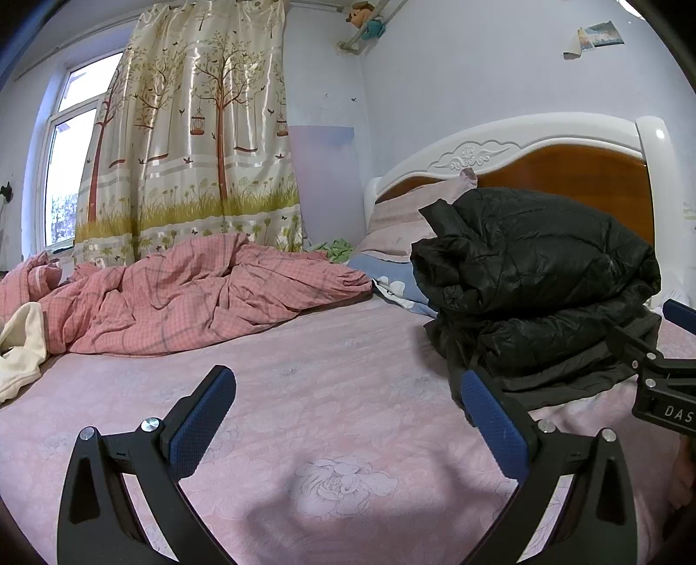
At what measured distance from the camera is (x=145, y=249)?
0.96 metres

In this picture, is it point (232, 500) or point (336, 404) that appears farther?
point (336, 404)

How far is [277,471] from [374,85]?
1748 mm

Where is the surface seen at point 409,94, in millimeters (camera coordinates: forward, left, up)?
(1023, -310, 964)

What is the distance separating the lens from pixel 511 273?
182 millimetres

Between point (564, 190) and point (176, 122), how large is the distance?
1522 millimetres

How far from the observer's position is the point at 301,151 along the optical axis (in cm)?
128.2

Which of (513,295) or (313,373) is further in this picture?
(313,373)

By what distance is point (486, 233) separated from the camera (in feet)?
0.76

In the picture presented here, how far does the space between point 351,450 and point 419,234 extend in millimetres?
677

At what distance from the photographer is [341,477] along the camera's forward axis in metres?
0.17

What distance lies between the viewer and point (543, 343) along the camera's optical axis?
0.18 meters

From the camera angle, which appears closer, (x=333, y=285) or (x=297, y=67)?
(x=333, y=285)

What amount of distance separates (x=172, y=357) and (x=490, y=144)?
106.3 centimetres

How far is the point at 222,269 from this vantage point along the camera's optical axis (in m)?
0.71

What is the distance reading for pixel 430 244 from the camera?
0.27m

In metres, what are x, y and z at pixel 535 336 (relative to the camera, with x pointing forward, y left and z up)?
(0.183, -0.161, -0.039)

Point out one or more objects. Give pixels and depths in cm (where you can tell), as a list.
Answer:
- cream cloth (22, 343)
- crumpled pink checked duvet (183, 296): 53.0 cm
- jacket (535, 278): 17.5 cm
- curtained window (187, 144)
